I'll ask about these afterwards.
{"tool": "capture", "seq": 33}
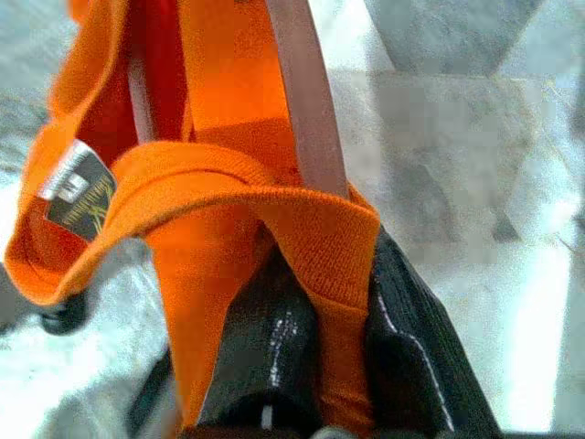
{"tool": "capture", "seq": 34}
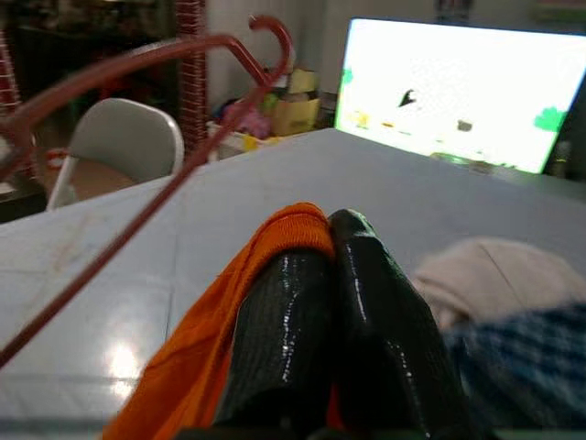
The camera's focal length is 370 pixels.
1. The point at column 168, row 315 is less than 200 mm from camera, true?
No.
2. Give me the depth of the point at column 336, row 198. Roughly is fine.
Around 522 mm.
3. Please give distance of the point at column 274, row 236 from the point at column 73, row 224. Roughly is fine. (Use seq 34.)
Around 397 mm.
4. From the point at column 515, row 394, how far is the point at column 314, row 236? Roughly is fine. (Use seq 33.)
Around 861 mm.
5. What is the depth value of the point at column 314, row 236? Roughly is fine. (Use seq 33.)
Around 61 mm.
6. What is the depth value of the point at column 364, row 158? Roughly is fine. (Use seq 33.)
Around 688 mm.
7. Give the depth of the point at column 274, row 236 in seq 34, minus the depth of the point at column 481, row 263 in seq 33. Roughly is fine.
-640 mm.
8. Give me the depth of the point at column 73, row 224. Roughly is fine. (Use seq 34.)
Around 397 mm.
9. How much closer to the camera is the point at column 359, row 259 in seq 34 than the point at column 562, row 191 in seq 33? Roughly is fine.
672 mm.
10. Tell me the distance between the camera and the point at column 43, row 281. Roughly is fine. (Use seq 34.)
Around 312 mm.
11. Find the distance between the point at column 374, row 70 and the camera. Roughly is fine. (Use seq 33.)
Around 695 mm.
